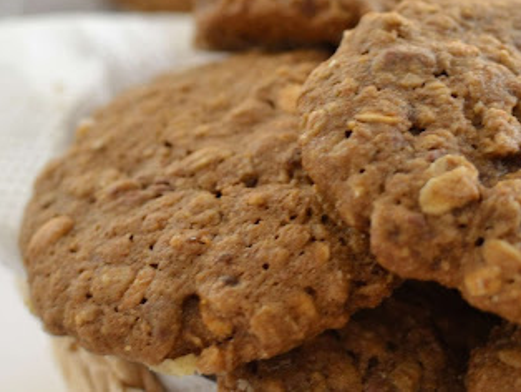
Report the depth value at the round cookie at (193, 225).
0.349 metres
